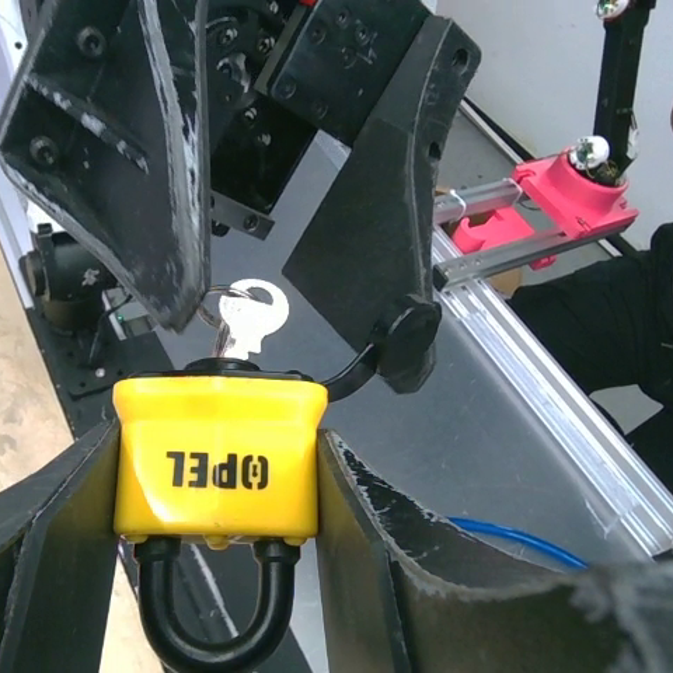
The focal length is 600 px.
To move the yellow padlock farther from the middle of the picture, which way would it have to go, right or left? Answer: left
In standard image coordinates, where y grows downward, which of the key at 253,318 or the yellow padlock has the smaller y value? Answer: the key
